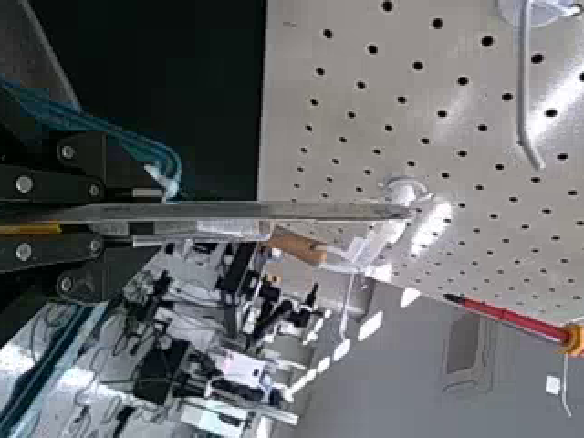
- estimated 3D distance, the spot at pixel [356, 152] to the spot at pixel [499, 354]: 3277 mm
- the spot at pixel [499, 354] camera range: 2974 mm
- sensor-to-spot at pixel [287, 95] distance: 299 mm
- depth to the spot at pixel [356, 152]: 325 mm
- d(the spot at pixel [531, 53], the spot at pixel [327, 364]): 5038 mm
- closer to viewer the spot at pixel [327, 364] vs the spot at pixel [531, 53]: The spot at pixel [531, 53]
- distant one of the spot at pixel [506, 145], the spot at pixel [221, 376]: The spot at pixel [221, 376]
